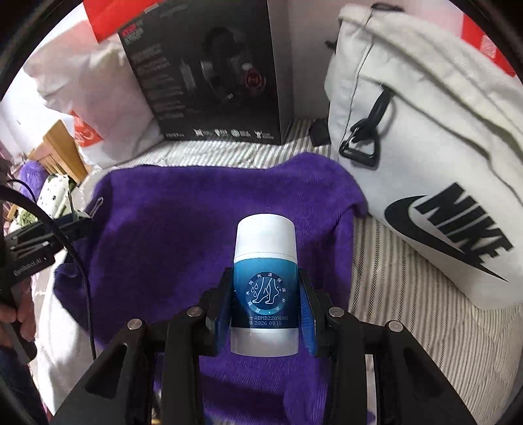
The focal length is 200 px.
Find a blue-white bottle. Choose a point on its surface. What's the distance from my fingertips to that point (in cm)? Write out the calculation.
Where the fingertips would meet: pixel (267, 278), depth ~ 12.9 cm
Blue-white bottle: pixel (265, 300), depth ~ 9.2 cm
Forward = object depth - fingertip depth = 9.2 - 12.9 = -3.7 cm
Right of the fingertips ~ -0.1 cm
Down from the fingertips ~ 0.1 cm
Distance = sqrt(forward**2 + right**2 + down**2) = sqrt((-3.7)**2 + (-0.1)**2 + 0.1**2) = 3.7 cm
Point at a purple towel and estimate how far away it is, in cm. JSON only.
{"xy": [160, 242], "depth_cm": 19.8}
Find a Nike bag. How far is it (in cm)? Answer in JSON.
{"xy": [398, 142], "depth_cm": 11.2}
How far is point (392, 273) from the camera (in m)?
0.158
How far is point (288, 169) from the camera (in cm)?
18.8
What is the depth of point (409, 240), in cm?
15.2
